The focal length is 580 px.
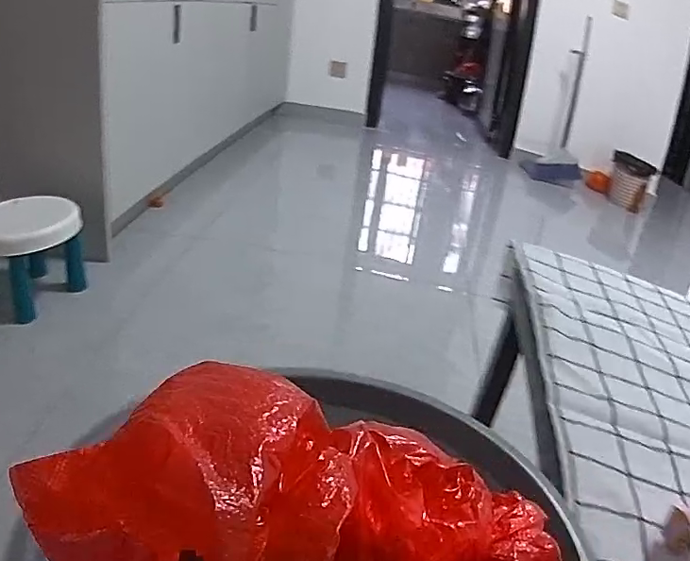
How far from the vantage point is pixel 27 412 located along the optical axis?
0.878 metres

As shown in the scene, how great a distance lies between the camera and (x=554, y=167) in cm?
293.2

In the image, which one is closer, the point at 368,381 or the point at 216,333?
the point at 368,381

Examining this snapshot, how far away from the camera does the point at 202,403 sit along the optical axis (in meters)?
0.110

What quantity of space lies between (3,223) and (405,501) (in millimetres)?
1219

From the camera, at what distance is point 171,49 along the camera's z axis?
1555 millimetres

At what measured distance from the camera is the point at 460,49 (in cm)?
445.5

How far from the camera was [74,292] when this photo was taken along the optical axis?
1248 mm

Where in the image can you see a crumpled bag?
(290, 538)

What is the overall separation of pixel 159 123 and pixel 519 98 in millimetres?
2156

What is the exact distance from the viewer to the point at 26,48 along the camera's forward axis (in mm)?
1152

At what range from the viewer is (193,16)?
166.2cm

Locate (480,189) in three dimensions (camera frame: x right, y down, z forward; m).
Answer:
(0.615, -0.426, 2.554)

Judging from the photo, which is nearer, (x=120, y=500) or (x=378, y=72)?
(x=120, y=500)

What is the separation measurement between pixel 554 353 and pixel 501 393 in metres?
0.190

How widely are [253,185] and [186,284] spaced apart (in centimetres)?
77.2

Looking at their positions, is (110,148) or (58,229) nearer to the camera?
(58,229)

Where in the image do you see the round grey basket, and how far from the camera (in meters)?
[578,548], 0.239 meters

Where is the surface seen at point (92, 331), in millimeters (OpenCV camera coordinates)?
(-522, 92, 1125)
